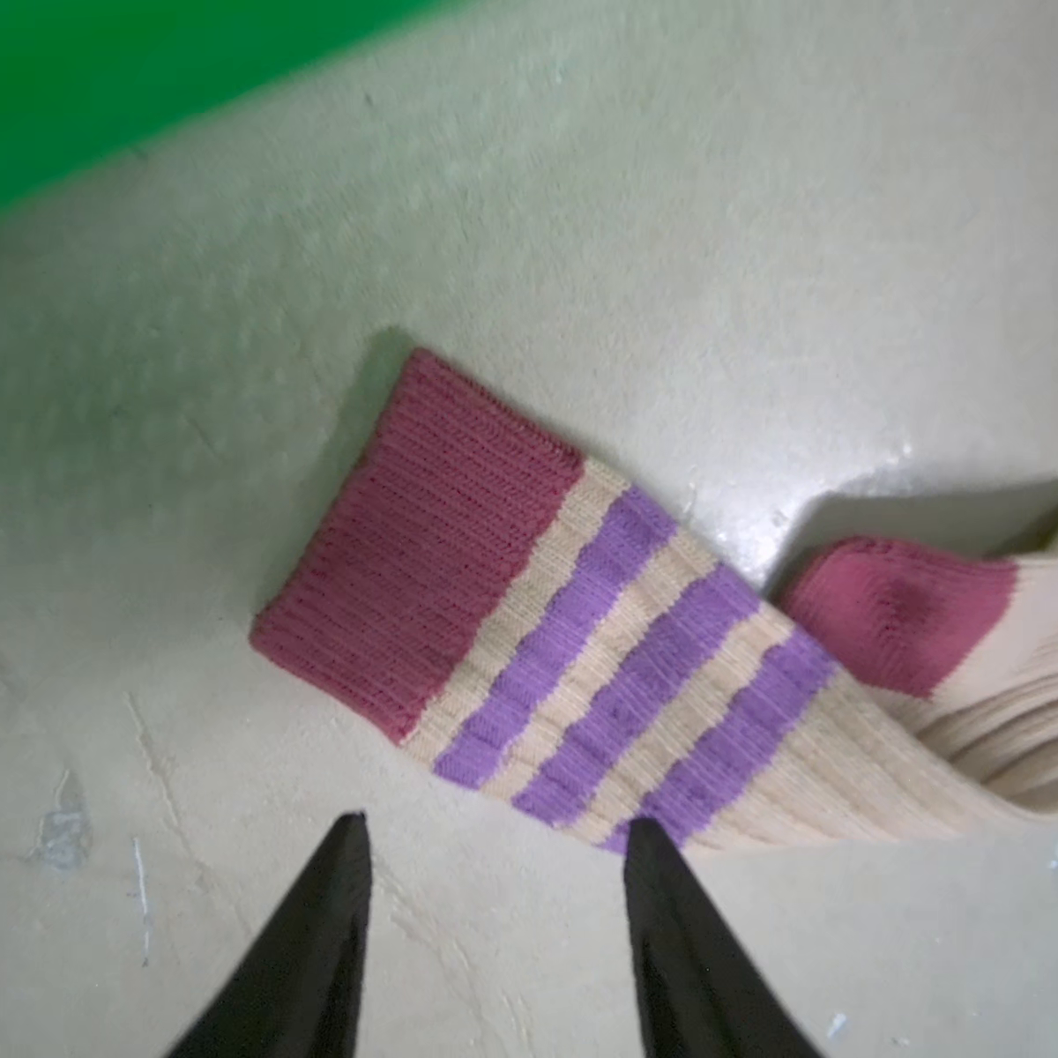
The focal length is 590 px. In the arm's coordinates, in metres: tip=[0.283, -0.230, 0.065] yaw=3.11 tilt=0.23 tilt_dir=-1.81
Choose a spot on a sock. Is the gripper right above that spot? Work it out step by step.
Sock: pixel (499, 604)
Going straight down, the gripper lands at: (507, 699)
Error right in the image ~ -0.002 m
Error up in the image ~ 0.022 m
Image right, in the arm's axes = (cos(yaw), sin(yaw)) = (cos(3.11), sin(3.11)) = (-1.000, 0.032)
Image up, in the arm's axes = (-sin(yaw), cos(yaw)) = (-0.032, -1.000)
Move = error right * image right + error up * image up = -0.002 * (-1.000, 0.032) + 0.022 * (-0.032, -1.000) = (0.001, -0.022) m
Goal = tip + move = (0.283, -0.230) + (0.001, -0.022) = (0.284, -0.252) m
Distance to move = sqrt(0.001**2 + (-0.022)**2) = 0.022 m
Lined up (within 0.02 m)? 0.022 >= 0.02, so no
